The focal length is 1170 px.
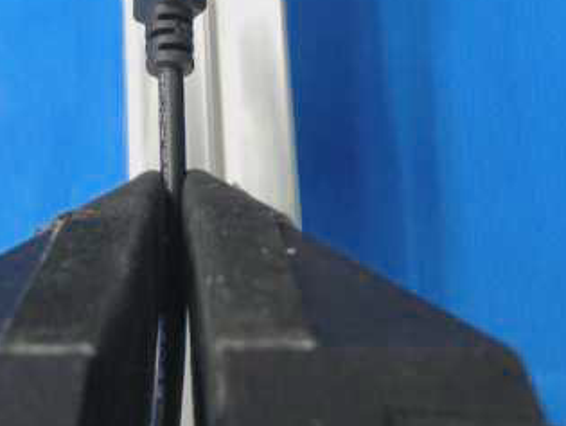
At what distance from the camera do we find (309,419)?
0.247 ft

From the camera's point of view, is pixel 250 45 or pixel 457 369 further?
pixel 250 45

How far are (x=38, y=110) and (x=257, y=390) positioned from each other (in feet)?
0.54

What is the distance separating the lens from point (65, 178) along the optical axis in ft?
0.75

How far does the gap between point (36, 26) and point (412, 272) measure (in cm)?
9.1

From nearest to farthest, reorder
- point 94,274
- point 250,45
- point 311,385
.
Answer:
point 311,385
point 94,274
point 250,45

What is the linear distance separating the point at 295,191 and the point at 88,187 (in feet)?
0.14

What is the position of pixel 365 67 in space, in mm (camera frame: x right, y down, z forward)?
(17, -29, 237)

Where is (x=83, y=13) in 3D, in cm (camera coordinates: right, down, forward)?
(-4.1, -4.1, 23.8)

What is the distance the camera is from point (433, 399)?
0.255 feet

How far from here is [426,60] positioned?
0.24 m

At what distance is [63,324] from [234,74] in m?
0.13

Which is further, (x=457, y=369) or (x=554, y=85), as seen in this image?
(x=554, y=85)

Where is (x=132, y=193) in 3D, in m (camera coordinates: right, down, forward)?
(-0.018, -0.002, 0.141)

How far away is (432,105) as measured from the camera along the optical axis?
235 mm

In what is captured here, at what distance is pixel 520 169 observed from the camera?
9.13 inches

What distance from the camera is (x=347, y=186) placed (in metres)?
0.23

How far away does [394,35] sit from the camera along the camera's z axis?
23.9cm

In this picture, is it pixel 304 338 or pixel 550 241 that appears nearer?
pixel 304 338

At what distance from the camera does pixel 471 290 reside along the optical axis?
224mm

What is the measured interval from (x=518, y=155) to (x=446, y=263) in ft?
0.09

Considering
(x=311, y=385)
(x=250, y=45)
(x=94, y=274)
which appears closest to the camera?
(x=311, y=385)

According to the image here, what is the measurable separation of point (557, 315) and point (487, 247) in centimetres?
1.8
